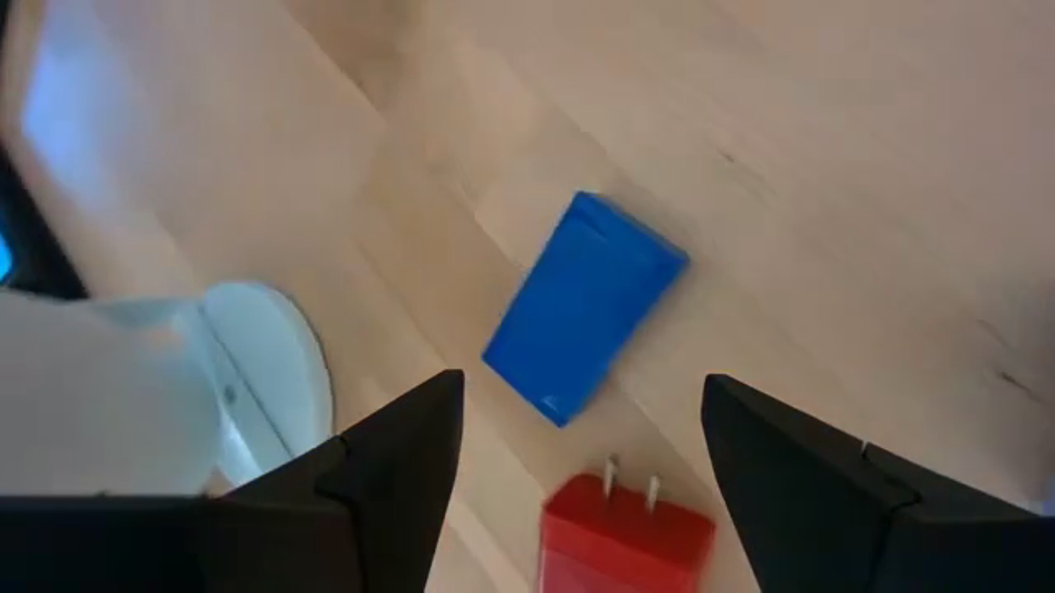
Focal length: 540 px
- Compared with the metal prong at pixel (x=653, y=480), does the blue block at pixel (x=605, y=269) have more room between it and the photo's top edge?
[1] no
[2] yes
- [1] no
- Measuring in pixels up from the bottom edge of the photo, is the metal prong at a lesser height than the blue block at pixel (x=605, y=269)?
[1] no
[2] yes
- [2] yes
